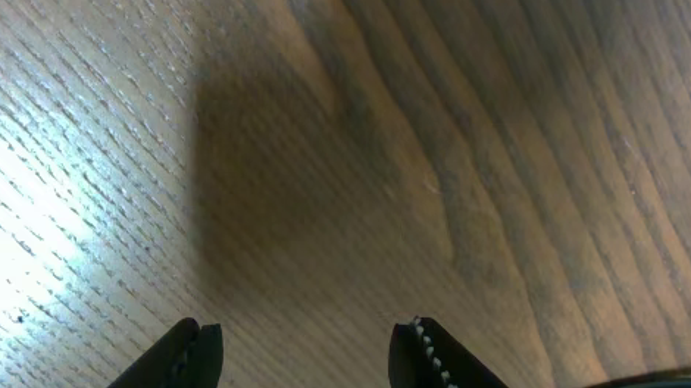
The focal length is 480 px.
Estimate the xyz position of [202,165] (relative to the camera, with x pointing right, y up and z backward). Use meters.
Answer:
(-0.037, 0.007, -0.121)

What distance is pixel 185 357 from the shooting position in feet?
0.27

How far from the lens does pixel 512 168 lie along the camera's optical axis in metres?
0.15

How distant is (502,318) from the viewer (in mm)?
166

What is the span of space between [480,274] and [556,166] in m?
0.04

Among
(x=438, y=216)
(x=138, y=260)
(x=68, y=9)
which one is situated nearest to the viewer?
(x=68, y=9)

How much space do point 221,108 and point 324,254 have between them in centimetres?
5.1

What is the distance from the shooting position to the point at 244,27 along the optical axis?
11.4 cm

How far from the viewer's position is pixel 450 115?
0.14 m

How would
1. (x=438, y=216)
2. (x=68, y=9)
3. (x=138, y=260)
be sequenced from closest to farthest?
(x=68, y=9)
(x=138, y=260)
(x=438, y=216)

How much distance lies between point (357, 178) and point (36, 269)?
3.45 inches

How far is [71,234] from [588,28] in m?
0.15

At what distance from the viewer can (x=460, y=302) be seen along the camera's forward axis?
0.522ft

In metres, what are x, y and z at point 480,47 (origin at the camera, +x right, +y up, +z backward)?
(0.037, 0.041, -0.135)

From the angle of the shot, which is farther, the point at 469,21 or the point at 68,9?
the point at 469,21

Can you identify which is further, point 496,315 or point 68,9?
point 496,315

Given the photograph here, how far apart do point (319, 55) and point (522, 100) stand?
0.207 ft

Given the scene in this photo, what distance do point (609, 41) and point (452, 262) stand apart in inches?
3.21

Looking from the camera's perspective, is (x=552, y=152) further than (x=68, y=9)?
Yes

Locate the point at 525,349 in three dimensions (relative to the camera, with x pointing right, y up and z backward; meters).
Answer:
(0.063, -0.054, -0.174)

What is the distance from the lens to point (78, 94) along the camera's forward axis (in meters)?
0.11

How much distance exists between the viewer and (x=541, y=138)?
0.493 feet

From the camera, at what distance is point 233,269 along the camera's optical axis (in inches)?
5.19
